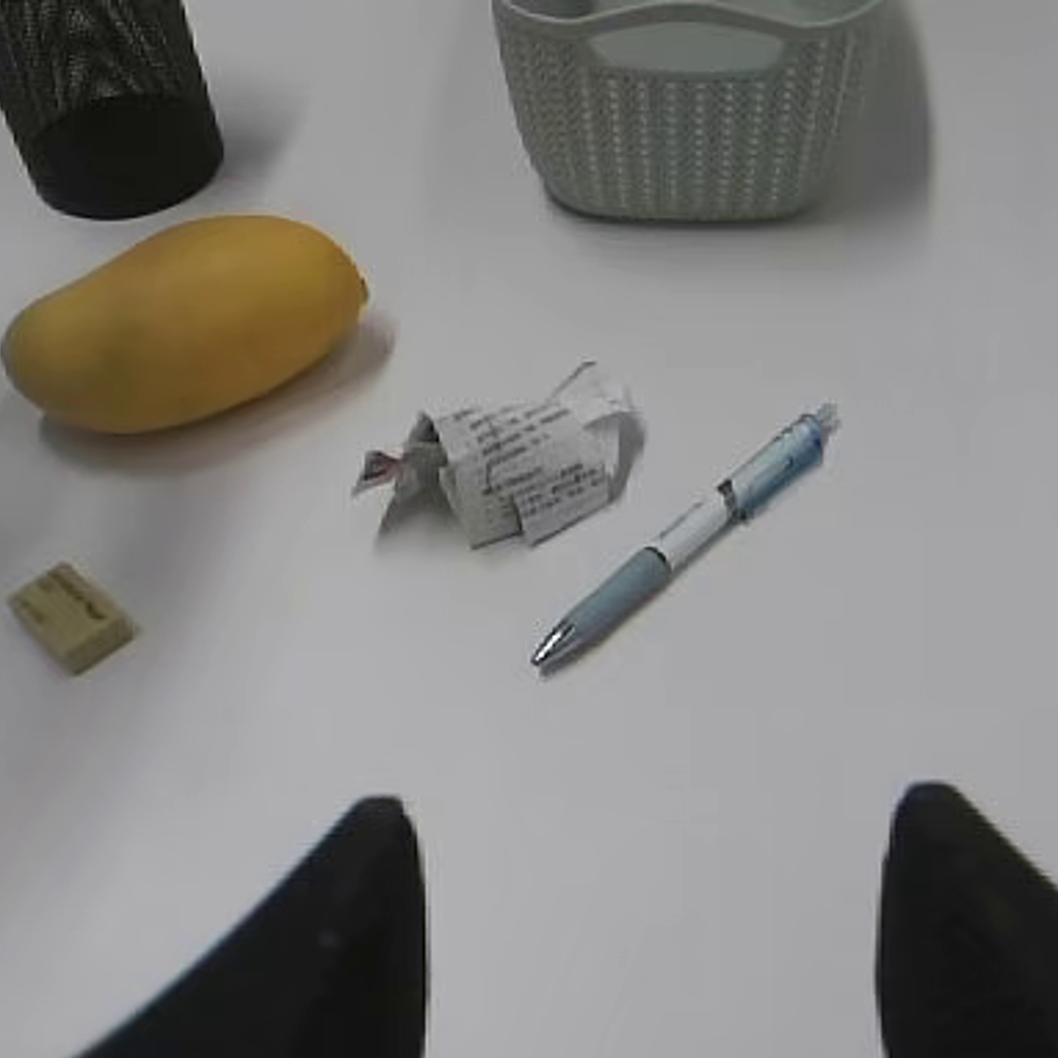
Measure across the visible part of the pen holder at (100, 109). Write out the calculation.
Real span ≈ 7.4 cm
Edge pixels: (7, 121), (199, 67)
Apparent span = sqrt((199 - 7)^2 + (121 - 67)^2) = 199 px
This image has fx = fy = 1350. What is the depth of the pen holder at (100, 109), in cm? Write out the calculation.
Distance = focal length * real span / apparent span = 1350 * 7.4 / 199 = 50.2 cm
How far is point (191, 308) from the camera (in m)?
0.436
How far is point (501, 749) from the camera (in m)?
0.388
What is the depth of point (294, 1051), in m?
0.082
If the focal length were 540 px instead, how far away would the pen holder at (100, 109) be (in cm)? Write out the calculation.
Distance = focal length * real span / apparent span = 540 * 7.4 / 199 = 20.1 cm
